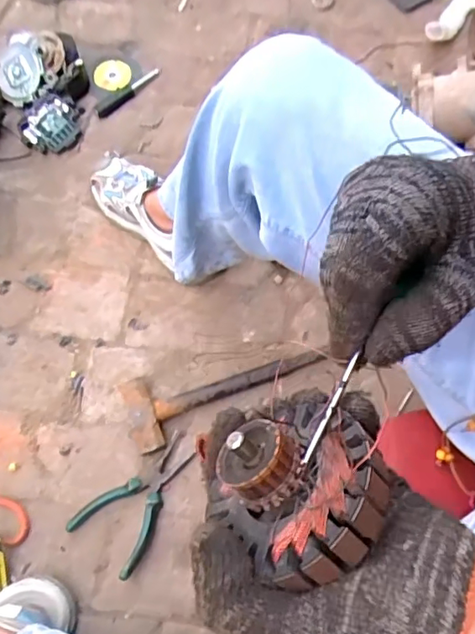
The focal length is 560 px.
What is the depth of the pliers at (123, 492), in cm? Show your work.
Opposite edges: (183, 432), (121, 580)
Physical span across the view ≈ 21.0 cm
Span in pixels = √((183 − 121)² + (580 − 432)²) = 160 px
Depth = focal length × physical span / span in pixels = 560 × 21.0 / 160 = 73.5 cm
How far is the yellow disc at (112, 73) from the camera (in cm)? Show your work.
Opposite edges: (92, 75), (132, 75)
Physical span across the view ≈ 7.3 cm
Span in pixels = 132 − 92 = 40 px
Depth = focal length × physical span / span in pixels = 560 × 7.3 / 40 = 102.2 cm
